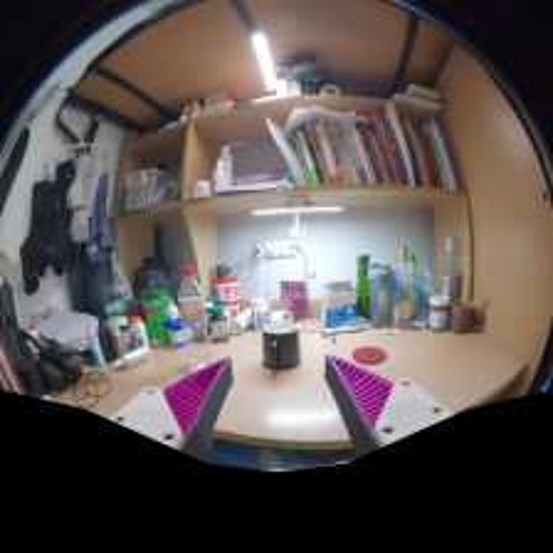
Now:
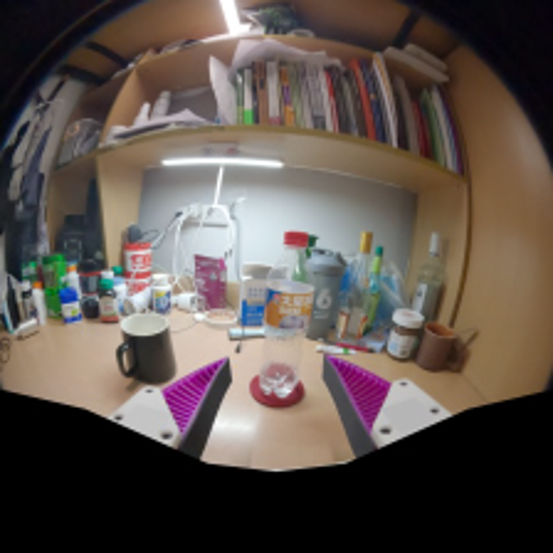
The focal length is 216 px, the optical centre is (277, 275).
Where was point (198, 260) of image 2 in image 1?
[284, 284]
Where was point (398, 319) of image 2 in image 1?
[433, 301]
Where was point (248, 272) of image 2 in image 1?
[327, 288]
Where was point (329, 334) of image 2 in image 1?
[389, 322]
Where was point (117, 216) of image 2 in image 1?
[203, 255]
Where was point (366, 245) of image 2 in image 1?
[404, 256]
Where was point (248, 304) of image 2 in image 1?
[330, 311]
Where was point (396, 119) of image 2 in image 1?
[411, 163]
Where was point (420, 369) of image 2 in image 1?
[454, 334]
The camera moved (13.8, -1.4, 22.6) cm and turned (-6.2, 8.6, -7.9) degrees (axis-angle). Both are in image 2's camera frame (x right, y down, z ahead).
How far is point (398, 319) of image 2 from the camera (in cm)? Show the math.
Match in image 1: (433, 301)
Lens distortion: too large to triangulate
Depth by eye ≈ 44.7 cm
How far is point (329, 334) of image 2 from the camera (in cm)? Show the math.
Match in image 1: (389, 322)
Lens distortion: too large to triangulate
Depth by eye ≈ 54.7 cm
